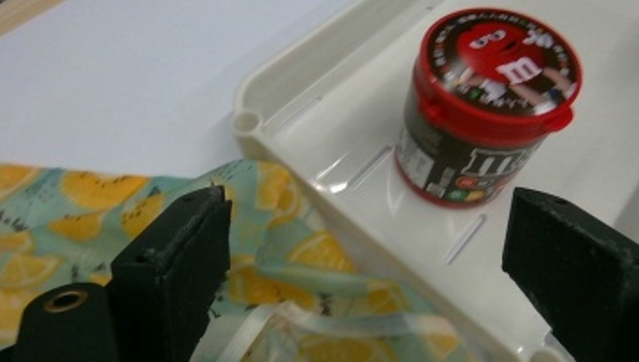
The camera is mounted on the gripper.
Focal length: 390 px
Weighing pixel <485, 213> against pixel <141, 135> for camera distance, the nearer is pixel <485, 213>.
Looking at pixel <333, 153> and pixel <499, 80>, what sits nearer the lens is pixel <499, 80>.
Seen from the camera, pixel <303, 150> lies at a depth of 0.23 metres.
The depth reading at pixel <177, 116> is 0.25 metres.
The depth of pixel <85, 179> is 0.21 metres.
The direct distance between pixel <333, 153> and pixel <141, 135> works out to 0.12 metres.
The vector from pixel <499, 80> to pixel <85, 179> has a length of 0.21 metres.
